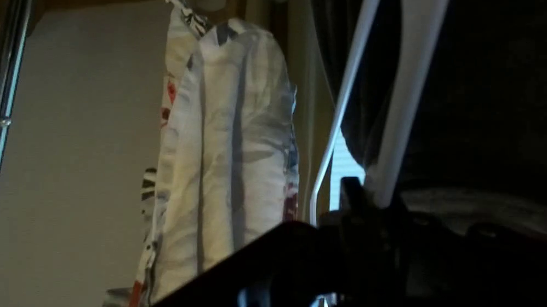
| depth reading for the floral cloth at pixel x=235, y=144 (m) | 0.29 |
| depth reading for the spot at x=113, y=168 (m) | 1.44 |
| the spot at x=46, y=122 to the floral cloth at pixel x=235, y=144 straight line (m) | 1.50 |
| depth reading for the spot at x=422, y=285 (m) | 0.11 |
